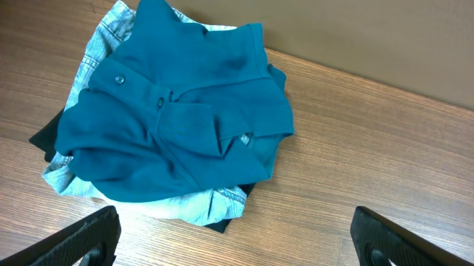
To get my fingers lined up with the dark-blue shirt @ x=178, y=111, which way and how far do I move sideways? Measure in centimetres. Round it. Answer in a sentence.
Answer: With respect to the gripper tips, the lateral displacement of the dark-blue shirt @ x=178, y=111 is 6 centimetres left.
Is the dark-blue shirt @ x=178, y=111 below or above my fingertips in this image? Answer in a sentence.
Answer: In the image, the dark-blue shirt @ x=178, y=111 is above the fingertips.
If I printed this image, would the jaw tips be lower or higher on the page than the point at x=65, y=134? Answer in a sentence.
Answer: In the image, the jaw tips appear lower than the point at x=65, y=134.
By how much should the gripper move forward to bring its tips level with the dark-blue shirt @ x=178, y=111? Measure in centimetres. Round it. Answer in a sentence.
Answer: The approach depth from the fingertips to the dark-blue shirt @ x=178, y=111 is about 17 centimetres.
